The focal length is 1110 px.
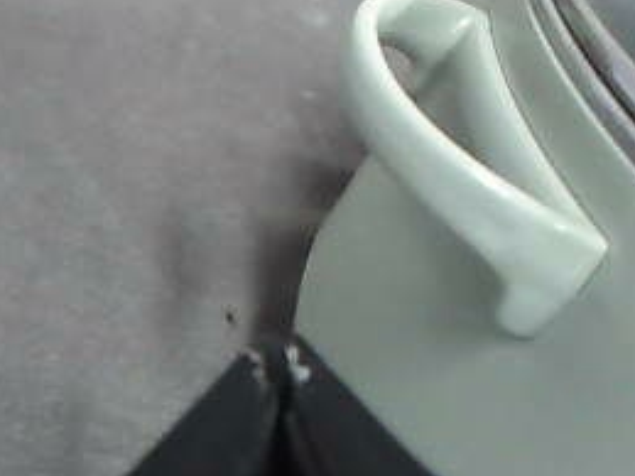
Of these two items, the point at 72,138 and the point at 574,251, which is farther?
the point at 72,138

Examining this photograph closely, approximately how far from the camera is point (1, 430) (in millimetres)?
258

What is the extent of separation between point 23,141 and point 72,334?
0.075m

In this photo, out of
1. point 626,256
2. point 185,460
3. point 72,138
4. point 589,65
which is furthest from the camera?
point 72,138

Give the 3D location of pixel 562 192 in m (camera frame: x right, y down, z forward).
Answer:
(0.042, -0.008, 0.192)

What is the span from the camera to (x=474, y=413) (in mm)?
209

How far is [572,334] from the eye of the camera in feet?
0.627

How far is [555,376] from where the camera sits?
0.638ft

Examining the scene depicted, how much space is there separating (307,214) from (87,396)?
0.381 feet

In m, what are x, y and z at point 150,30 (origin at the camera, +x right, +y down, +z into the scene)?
(-0.062, -0.077, 0.409)

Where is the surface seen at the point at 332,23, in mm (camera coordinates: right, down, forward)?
(6, -93, 477)

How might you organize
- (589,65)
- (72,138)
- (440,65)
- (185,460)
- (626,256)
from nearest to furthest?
(185,460)
(626,256)
(589,65)
(440,65)
(72,138)

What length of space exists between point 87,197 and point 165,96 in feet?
0.225

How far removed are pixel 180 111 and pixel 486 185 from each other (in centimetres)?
21.5

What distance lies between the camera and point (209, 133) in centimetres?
37.7

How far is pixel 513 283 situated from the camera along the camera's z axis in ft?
0.622

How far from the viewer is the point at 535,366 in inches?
7.74

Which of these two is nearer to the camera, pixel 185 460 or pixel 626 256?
pixel 185 460

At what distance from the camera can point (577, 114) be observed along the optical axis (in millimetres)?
198

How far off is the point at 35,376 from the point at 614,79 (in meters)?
0.155

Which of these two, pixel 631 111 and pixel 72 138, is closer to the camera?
pixel 631 111

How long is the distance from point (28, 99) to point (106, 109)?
0.026 meters

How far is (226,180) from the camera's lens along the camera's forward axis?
0.362 metres
